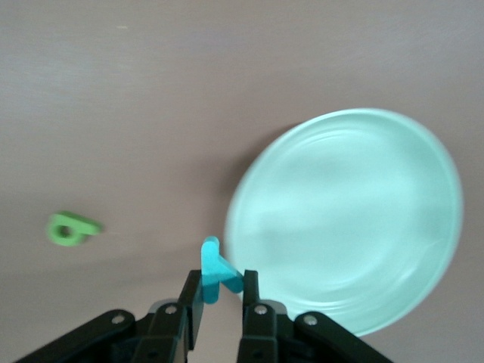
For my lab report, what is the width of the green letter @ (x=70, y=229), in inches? ~1.2 inches
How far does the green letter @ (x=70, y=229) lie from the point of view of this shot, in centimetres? ~22.7 centimetres
